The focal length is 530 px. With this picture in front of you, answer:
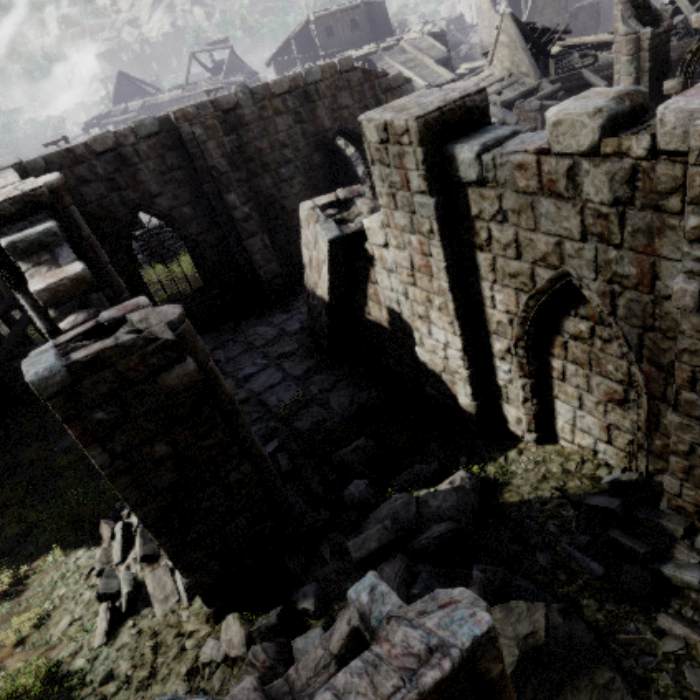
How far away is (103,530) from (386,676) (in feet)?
32.8

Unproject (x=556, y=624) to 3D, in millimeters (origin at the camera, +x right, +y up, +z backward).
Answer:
(2072, -2730, -5203)

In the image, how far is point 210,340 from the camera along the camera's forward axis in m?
16.3

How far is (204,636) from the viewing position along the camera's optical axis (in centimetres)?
756

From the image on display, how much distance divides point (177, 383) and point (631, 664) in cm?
554

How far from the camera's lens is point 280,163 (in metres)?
16.4

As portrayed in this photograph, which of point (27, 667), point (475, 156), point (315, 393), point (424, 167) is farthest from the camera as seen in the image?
point (315, 393)

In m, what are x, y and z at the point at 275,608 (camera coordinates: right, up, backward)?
(-0.96, -3.41, -7.24)

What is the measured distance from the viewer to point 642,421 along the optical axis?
20.9 ft

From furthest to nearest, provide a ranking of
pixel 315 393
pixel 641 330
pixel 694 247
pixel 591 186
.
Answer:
pixel 315 393, pixel 641 330, pixel 591 186, pixel 694 247

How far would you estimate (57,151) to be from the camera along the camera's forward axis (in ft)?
44.0

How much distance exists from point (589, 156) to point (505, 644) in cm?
489

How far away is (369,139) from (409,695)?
7.00 metres

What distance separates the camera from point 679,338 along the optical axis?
16.0 feet

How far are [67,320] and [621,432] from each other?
324 inches

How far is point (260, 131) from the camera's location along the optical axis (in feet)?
51.8

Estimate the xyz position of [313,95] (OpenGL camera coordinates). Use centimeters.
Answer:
(-108, 789, -1625)

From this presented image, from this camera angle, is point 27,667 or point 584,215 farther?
point 27,667

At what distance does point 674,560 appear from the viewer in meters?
5.83

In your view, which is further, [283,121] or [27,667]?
[283,121]

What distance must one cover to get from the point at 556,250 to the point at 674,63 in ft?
93.7

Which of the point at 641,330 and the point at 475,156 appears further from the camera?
the point at 475,156

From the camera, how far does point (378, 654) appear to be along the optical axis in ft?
6.44
